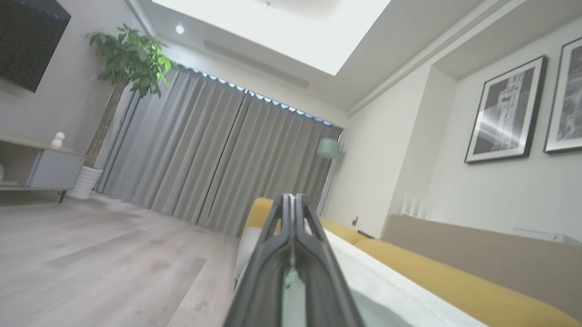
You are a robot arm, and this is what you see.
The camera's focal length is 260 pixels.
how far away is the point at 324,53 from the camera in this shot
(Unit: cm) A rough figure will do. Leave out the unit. 291
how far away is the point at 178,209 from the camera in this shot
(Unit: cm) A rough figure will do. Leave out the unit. 340
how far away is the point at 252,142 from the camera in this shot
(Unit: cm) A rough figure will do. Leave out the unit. 368
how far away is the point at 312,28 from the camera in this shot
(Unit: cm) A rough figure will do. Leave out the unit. 268
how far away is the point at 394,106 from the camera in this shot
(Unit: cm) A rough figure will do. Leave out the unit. 251
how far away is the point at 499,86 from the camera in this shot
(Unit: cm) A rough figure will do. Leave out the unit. 166
